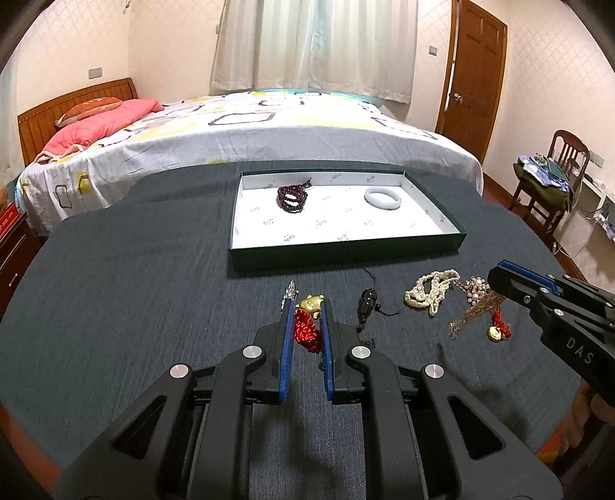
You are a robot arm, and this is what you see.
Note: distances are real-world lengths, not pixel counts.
What is the Euclidean distance between the point at (306,330) and the point at (191,276)? Tell me briefly. About 192 mm.
Along the camera's viewing axis, how much farther is the point at (254,80) than the point at (478,371)? Tell me briefly. Estimated 1321 mm.
please estimate depth for the point at (370,442)
Tell me briefly. 43 mm from the camera.
Need depth of the point at (191,276) from the camera. Tell me briefly. The point at (191,276) sits about 253 mm away.
How far back from the lens is the point at (150,244)? Tell me briefly. That's 289 mm.
depth from camera for the point at (185,178)
Tell me briefly. 475 mm or so.
From the camera's point of view, is the point at (306,330) more than 200 mm away? No.
Using depth, how far is the point at (478,371) from the point at (370,442)? Tell me briefly. Estimated: 219 mm.
